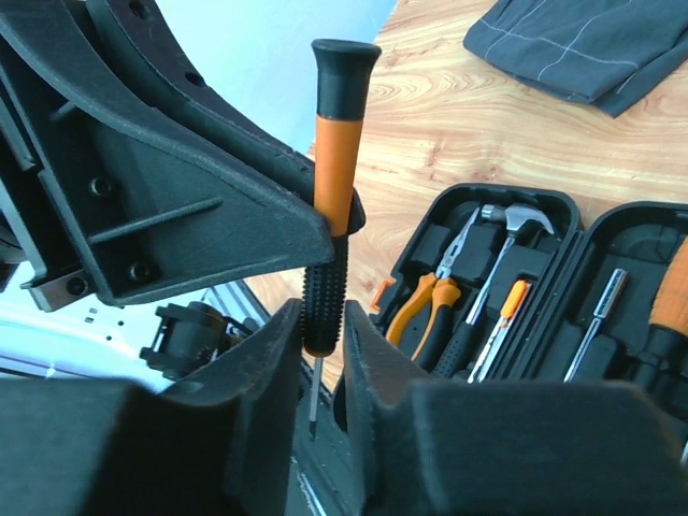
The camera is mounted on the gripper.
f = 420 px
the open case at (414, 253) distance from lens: 0.395 meters
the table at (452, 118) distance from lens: 0.487 meters
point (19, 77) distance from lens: 0.119 meters
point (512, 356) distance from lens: 0.280 meters
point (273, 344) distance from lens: 0.100 meters
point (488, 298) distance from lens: 0.325 meters
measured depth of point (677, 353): 0.224 meters
